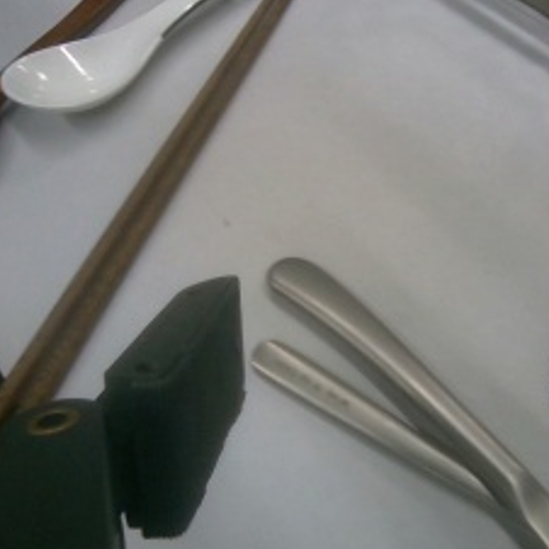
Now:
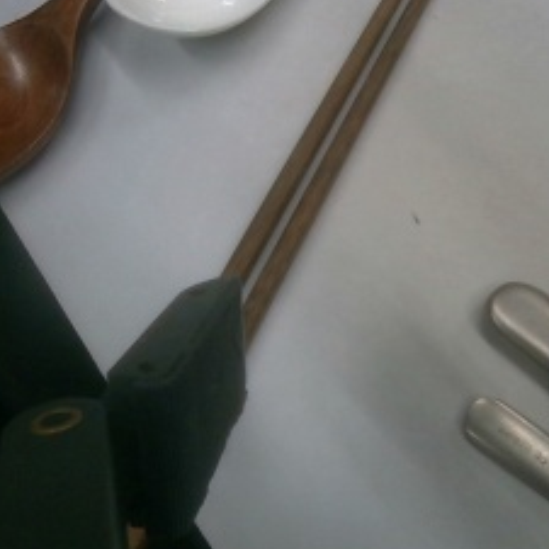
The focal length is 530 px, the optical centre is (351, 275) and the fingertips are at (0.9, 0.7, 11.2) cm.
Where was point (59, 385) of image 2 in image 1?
out of view
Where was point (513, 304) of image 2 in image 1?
[290, 272]
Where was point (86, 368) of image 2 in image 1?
out of view
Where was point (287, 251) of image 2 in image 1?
[129, 252]
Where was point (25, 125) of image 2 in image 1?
out of view
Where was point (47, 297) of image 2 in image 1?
out of view
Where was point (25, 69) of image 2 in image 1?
out of view
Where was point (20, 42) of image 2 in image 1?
out of view
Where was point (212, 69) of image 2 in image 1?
[89, 134]
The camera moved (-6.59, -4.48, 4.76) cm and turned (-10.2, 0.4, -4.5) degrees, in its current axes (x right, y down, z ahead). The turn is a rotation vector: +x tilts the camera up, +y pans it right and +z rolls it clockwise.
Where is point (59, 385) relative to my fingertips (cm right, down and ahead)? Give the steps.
Same point in image 1: out of view, so can't triangulate
Depth by eye ≈ 14.6 cm
Right of the camera = (x − centre x) × depth / focal length = (59 − 351) × 14.6 / 530 = -8.0 cm
Down from the camera = (y − centre y) × depth / focal length = (385 − 275) × 14.6 / 530 = 3.0 cm
From the fingertips = (right, down, depth) − fingertips = (-8.0, 3.0, 14.6) − (0.9, 0.7, 11.2) = (-8.9, 2.3, 3.4) cm
Between the fingers? no
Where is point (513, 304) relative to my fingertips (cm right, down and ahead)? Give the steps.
Same point in image 1: (290, 272)
Lens distortion: small
Without the rotation = (290, 272) rotated by (10.2, -0.4, 4.5) degrees = (289, 172)
Shift in x = 289 − 513 = -224 px
Pixels from centre = 289 − 351 = -62 px
Depth = (focal length × move right − pixels from centre × move ahead) / shift = (530 × (-6.59) − (-62) × 4.76) / (-224) = (-3492.7 − (-295.12)) / (-224) = -3197.58 / (-224) = 14.3 cm
Right of the camera = (x − centre x) × depth / focal length = (513 − 351) × 14.3 / 530 = 4.4 cm
Down from the camera = (y − centre y) × depth / focal length = (304 − 275) × 14.3 / 530 = 0.8 cm
From the fingertips = (right, down, depth) − fingertips = (4.4, 0.8, 14.3) − (0.9, 0.7, 11.2) = (3.5, 0.1, 3.1) cm
Between the fingers? no
